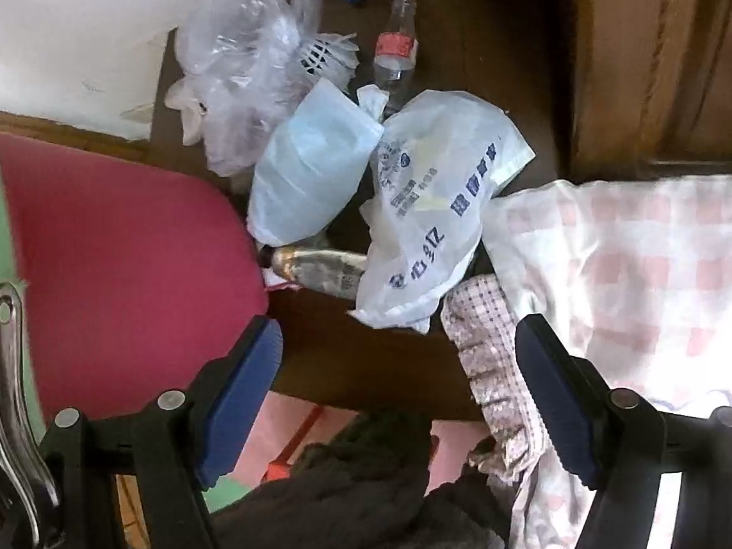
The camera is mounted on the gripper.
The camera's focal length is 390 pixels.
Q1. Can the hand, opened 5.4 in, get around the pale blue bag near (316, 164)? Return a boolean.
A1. True

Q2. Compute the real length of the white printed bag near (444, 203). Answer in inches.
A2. Estimated 5.8 in.

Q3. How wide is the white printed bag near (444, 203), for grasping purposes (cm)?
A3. 6.7 cm wide.

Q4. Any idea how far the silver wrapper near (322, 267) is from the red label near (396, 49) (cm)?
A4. I'd say 16.6 cm.

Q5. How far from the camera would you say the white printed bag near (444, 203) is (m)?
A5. Roughly 0.204 m.

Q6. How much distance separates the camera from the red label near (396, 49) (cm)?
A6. It's about 26.5 cm away.

